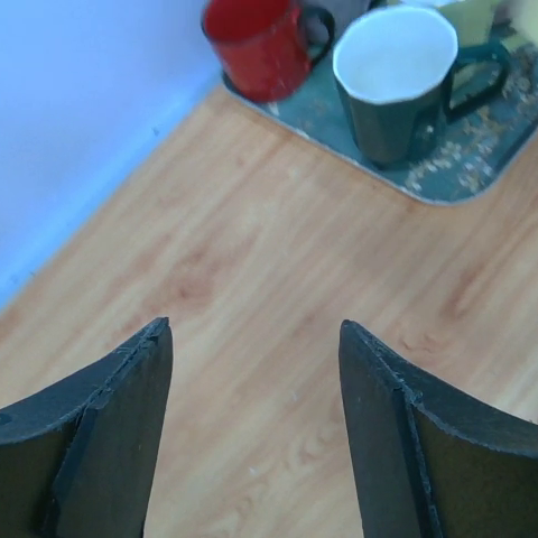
Is the mug near x=399, y=58 on the left or right of the gripper as seen in the photo?
=> right
How far should I advance the hand so its fingertips are level with the mug near x=399, y=58 in cm?
=> 24.2
